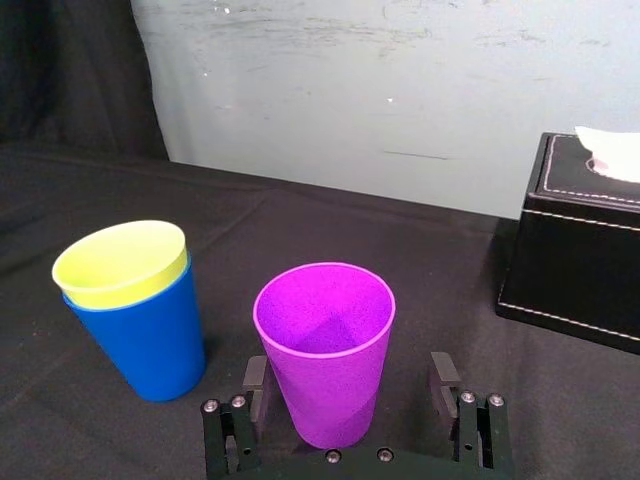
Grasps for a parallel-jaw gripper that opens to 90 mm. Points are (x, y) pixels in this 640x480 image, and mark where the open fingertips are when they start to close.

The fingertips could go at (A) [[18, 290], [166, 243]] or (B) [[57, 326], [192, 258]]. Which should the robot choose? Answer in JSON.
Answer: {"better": "B", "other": "slips"}

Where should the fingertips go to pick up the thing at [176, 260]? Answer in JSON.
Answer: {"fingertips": [[52, 328], [212, 267]]}

